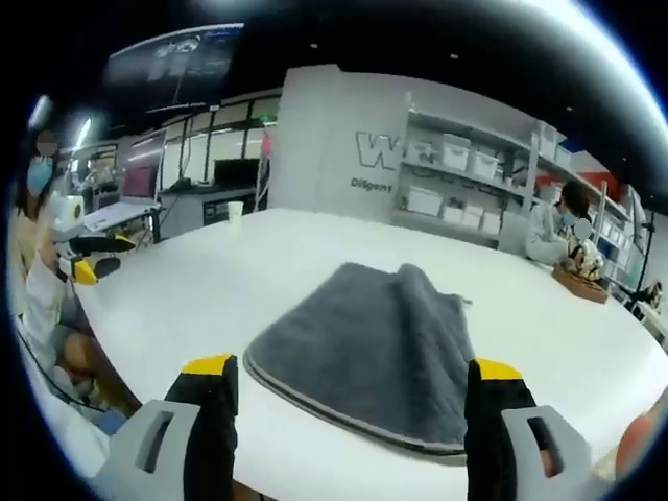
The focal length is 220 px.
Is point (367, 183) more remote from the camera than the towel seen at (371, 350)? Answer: yes
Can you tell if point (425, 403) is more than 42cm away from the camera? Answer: no
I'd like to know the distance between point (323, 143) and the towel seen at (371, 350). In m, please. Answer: Around 2.764m, point to point.
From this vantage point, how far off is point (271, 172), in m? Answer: It's about 2.640m away.
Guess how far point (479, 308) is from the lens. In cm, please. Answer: Approximately 43.7cm.
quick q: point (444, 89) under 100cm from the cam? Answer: no
